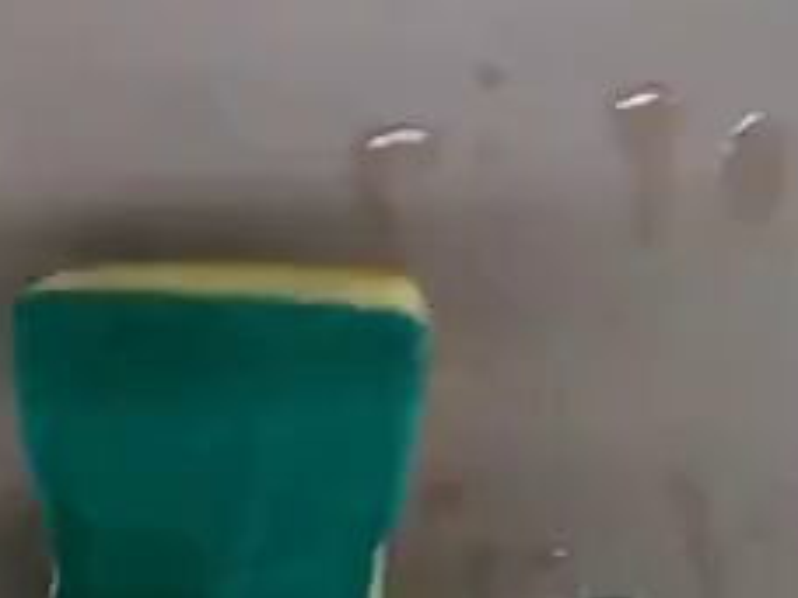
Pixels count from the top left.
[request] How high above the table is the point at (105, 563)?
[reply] 32 millimeters.
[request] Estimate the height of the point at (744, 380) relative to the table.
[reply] 0 millimeters.
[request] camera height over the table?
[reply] 242 millimeters.
